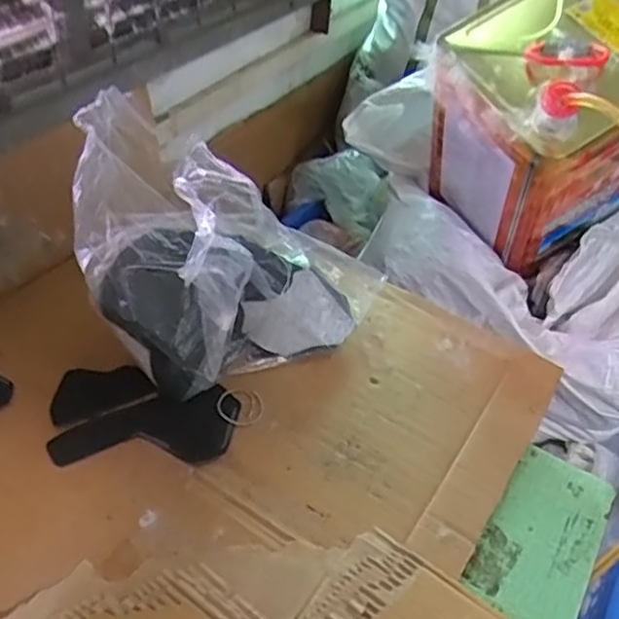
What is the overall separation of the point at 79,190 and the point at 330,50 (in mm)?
865

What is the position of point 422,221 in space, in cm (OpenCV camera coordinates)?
(17.3, -13.4, 101.0)

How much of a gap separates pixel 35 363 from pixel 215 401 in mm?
212

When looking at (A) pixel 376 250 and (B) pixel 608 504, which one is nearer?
(B) pixel 608 504

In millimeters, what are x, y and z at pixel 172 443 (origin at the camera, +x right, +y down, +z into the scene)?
(-137, 134, 663)

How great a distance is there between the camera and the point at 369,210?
1300mm

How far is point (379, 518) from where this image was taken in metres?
0.627

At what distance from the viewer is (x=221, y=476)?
644mm

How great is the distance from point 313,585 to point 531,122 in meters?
0.535

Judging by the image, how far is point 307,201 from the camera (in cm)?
134.4

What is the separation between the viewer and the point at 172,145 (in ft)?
3.359

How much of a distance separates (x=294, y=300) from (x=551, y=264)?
1.592 feet

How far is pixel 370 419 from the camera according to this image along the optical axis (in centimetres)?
70.8

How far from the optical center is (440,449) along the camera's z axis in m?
0.689

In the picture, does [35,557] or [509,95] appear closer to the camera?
[35,557]

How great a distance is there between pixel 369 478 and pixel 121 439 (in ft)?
0.821

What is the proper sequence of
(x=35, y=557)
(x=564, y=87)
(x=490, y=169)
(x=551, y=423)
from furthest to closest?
(x=551, y=423) → (x=490, y=169) → (x=564, y=87) → (x=35, y=557)

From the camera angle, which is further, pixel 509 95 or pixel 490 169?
pixel 490 169

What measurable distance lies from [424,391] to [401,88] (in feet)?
1.743

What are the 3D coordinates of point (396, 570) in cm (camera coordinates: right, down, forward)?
(7.8, 23.3, 59.1)

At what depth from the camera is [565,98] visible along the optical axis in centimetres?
70.5

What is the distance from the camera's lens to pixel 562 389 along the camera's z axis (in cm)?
89.7

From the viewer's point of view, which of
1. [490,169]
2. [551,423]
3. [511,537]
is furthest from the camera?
[551,423]
